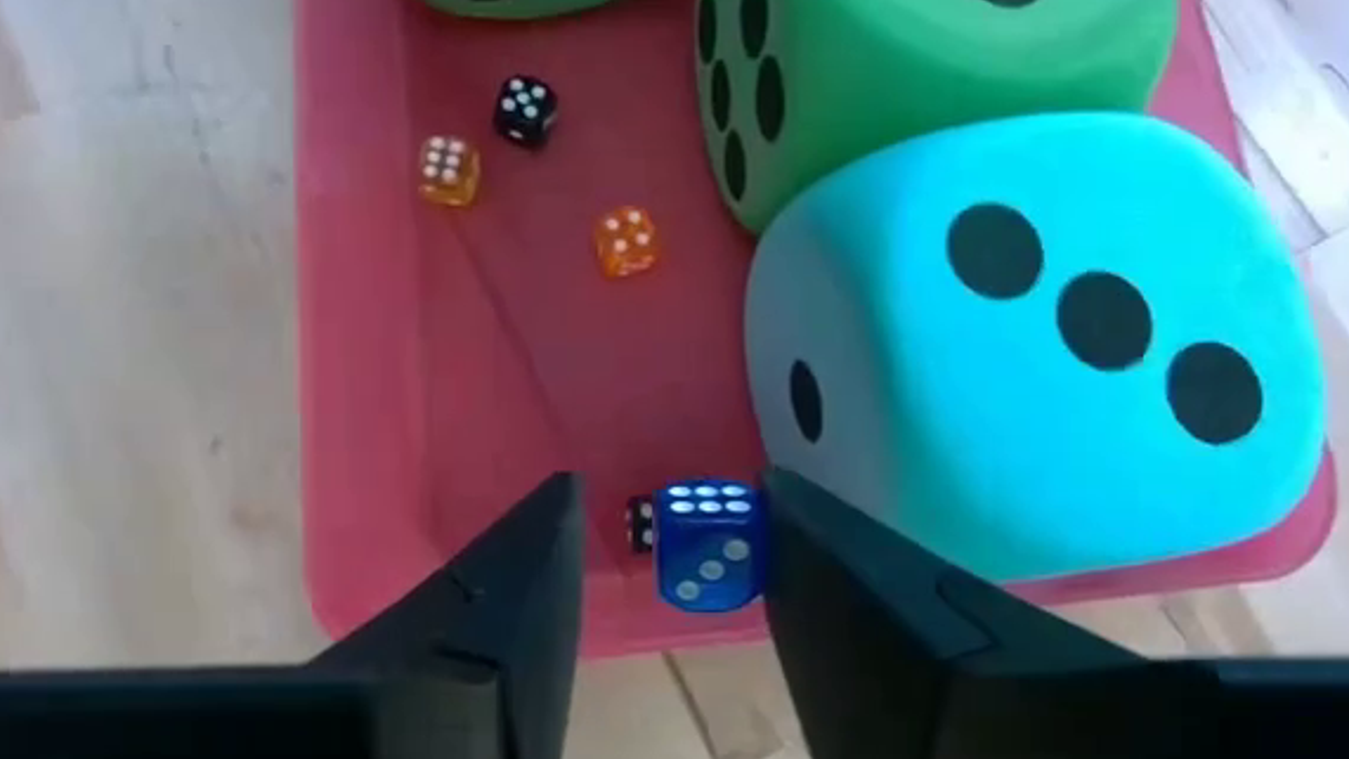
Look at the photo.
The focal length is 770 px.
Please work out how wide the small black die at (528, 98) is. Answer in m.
0.016 meters
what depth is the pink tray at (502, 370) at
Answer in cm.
20.1 centimeters
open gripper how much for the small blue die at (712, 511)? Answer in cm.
1.3 centimeters
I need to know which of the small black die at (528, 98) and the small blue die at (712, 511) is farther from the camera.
the small black die
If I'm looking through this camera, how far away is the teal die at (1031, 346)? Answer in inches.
5.0 inches
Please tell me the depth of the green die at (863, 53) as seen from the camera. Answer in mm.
138 millimeters
